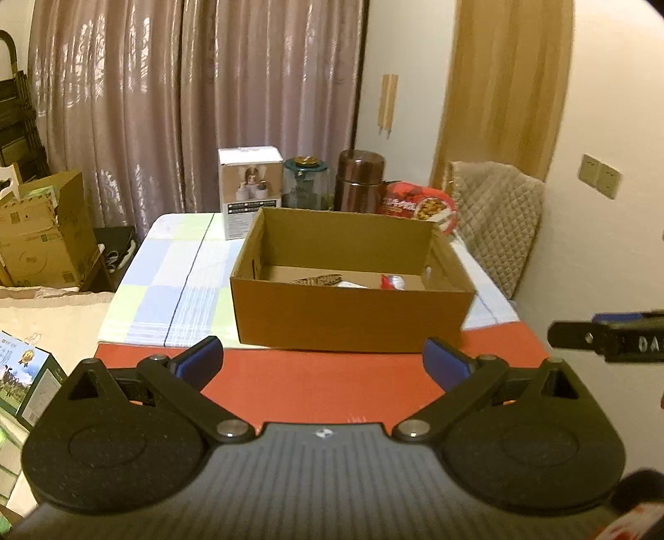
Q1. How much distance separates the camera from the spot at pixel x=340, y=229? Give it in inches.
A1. ~22.5in

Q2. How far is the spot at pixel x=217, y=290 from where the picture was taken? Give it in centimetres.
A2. ~54.3cm

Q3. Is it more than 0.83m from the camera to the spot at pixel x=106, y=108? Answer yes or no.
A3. Yes

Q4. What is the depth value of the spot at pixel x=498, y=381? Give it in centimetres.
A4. ~7.7cm

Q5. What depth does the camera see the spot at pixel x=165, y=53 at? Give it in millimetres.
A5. ~1083mm

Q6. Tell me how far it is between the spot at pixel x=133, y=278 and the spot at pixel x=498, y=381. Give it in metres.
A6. ~0.635m

